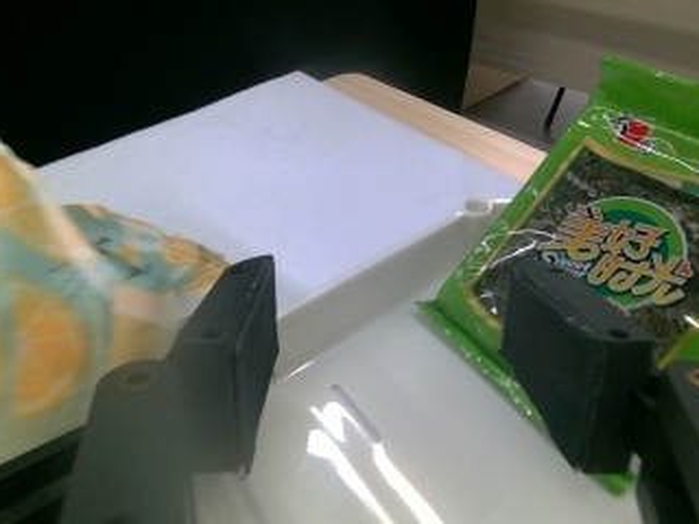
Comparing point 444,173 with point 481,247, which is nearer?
point 481,247

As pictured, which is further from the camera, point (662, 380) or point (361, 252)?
point (361, 252)

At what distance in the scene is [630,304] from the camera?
0.189m

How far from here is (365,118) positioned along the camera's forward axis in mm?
420

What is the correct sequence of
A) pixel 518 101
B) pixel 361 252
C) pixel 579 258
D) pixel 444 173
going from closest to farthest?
pixel 579 258 < pixel 361 252 < pixel 444 173 < pixel 518 101

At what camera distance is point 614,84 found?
0.219 metres

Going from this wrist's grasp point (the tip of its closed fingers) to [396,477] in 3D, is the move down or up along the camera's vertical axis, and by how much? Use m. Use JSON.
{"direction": "down", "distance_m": 0.076}

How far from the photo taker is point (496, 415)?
0.656ft

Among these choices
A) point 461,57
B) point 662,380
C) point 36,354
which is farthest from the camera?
point 461,57

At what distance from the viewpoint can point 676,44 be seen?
1.137 metres

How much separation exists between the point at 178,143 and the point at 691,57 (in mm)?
1255

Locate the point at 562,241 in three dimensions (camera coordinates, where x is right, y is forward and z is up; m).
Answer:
(0.096, 0.213, 0.009)

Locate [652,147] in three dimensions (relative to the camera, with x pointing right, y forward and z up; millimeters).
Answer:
(130, 203, 49)

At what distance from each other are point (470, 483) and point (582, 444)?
0.119 meters

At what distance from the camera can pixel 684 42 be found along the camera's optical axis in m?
1.120

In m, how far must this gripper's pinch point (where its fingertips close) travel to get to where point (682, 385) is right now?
0.061

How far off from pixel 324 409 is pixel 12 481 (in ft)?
0.520

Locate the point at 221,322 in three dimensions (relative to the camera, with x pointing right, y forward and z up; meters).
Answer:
(-0.021, 0.077, -0.010)

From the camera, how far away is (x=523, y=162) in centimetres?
38.0

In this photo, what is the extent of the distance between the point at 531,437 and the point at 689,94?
0.512 ft

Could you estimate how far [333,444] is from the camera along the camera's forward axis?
19.8 cm

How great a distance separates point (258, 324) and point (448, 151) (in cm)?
31.0

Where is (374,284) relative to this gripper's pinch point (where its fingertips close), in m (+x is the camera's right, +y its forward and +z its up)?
(0.004, 0.122, -0.003)

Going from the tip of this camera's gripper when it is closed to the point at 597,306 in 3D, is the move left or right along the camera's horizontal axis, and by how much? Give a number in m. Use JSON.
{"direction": "right", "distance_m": 0.034}

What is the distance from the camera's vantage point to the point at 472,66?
1.758 m

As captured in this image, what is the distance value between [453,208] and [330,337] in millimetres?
133

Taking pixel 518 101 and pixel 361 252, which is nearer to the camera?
pixel 361 252
